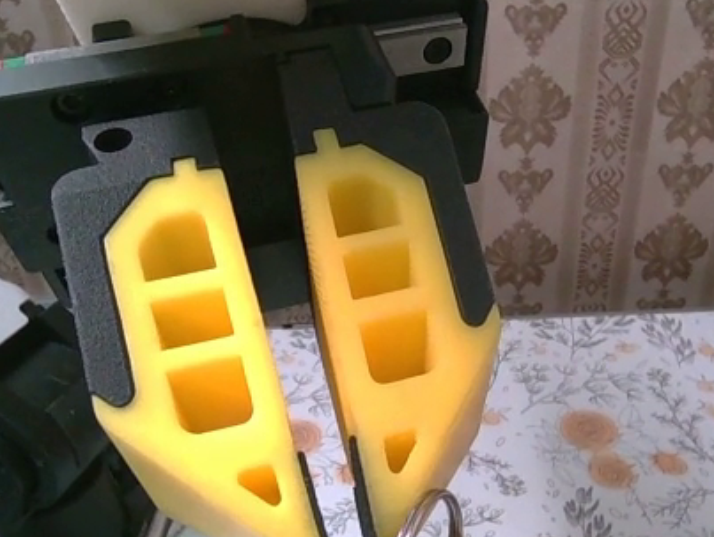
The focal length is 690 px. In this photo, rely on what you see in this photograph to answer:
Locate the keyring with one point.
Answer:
(420,523)

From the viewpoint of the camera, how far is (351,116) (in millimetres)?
117

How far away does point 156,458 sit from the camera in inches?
3.73

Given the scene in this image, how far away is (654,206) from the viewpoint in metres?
0.63

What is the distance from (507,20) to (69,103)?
0.50 meters

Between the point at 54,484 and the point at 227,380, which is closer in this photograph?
the point at 227,380

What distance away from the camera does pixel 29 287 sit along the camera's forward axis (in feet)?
2.20

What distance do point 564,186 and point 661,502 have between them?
308 millimetres

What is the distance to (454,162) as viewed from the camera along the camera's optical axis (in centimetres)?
11.4

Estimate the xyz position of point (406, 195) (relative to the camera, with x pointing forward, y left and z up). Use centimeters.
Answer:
(11.1, -0.8, 1.1)

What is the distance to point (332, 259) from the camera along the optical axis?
106mm

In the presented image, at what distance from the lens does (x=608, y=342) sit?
549 millimetres

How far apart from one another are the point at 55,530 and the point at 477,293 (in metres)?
0.32

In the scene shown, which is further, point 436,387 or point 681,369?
point 681,369

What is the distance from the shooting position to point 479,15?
0.14 m

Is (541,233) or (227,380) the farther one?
(541,233)

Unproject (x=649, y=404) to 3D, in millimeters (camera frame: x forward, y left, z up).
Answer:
(478, -209, -97)

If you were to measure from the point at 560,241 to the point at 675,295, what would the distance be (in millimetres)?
134
